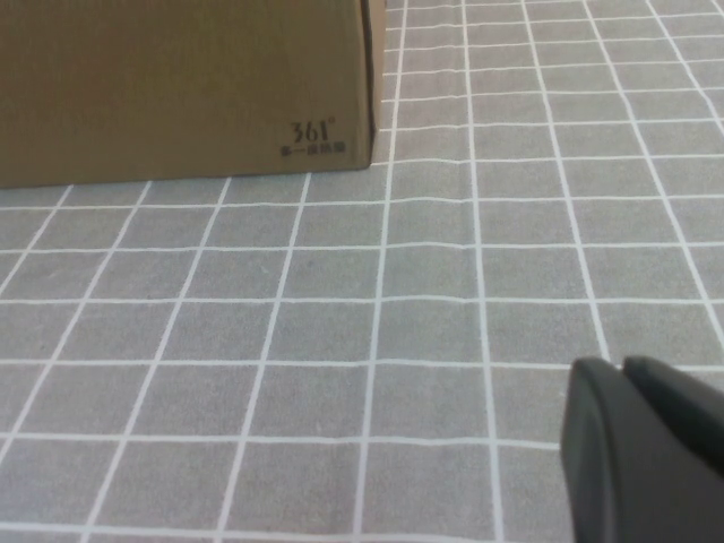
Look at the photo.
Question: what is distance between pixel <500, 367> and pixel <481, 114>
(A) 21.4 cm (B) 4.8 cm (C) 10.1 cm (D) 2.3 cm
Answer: A

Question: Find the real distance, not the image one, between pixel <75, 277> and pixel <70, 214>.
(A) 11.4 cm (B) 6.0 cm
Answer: B

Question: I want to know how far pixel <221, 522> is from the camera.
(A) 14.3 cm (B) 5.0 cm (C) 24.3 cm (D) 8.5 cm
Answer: C

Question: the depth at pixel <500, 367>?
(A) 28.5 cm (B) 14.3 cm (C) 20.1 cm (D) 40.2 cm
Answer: A

